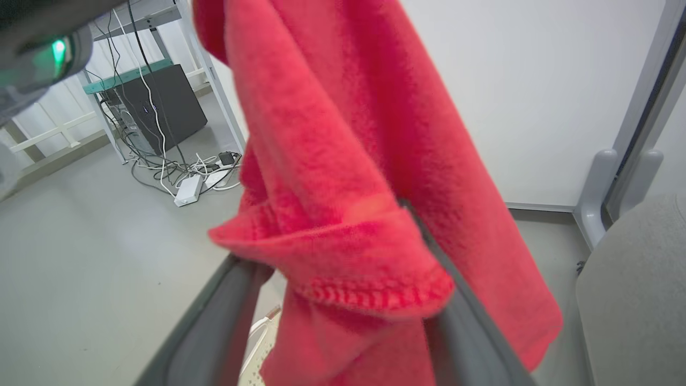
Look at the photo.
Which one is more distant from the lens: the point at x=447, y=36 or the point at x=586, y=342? The point at x=447, y=36 sits farther back.
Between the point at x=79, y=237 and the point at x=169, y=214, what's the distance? I'd say 44.2 centimetres.
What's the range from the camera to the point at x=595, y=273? The depth is 38.2 centimetres.
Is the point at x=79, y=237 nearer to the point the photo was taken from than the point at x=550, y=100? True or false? False.
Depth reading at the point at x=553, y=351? The camera is 46.9 centimetres from the point at x=553, y=351.
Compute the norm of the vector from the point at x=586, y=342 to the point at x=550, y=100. That's roughly 44.3 centimetres.
